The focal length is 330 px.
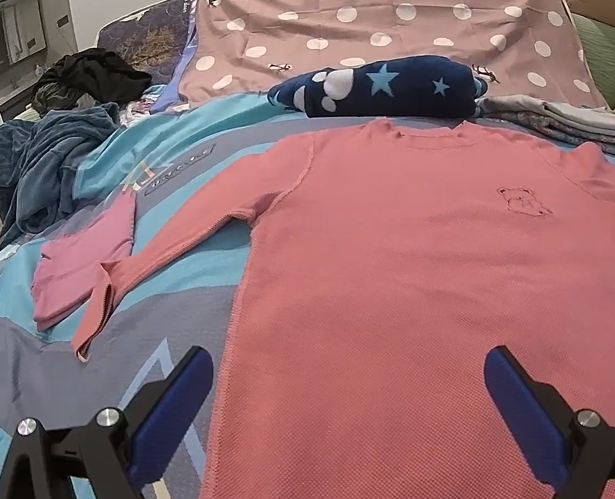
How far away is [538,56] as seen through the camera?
807 millimetres

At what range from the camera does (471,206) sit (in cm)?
28.2

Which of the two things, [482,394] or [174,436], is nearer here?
[174,436]

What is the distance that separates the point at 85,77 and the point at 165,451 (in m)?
1.28

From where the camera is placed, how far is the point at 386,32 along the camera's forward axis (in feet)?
2.96

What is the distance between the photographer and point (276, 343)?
0.21 meters

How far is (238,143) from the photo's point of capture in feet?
1.63

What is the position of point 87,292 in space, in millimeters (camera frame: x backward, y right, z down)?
(-391, -310, 58)

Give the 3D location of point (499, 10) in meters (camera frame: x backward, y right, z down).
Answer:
(-0.822, 0.654, -0.877)

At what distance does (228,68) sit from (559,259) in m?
1.05

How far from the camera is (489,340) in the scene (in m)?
0.18

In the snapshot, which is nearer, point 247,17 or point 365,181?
point 365,181

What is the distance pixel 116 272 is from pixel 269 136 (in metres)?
0.29

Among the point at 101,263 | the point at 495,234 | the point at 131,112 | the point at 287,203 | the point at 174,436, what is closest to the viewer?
the point at 174,436

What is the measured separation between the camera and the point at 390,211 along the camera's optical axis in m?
0.29

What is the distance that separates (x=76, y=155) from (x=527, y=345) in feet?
3.06

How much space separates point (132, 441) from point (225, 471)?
11.1 centimetres

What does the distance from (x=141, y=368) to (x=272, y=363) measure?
0.352 ft

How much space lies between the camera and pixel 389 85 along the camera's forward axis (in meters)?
0.47

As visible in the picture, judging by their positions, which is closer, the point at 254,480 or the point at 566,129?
the point at 254,480

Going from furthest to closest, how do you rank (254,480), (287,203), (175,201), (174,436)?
(175,201) → (287,203) → (254,480) → (174,436)

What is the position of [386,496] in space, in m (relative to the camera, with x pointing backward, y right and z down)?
(-0.125, 0.034, 0.119)

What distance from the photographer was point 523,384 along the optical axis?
0.08m
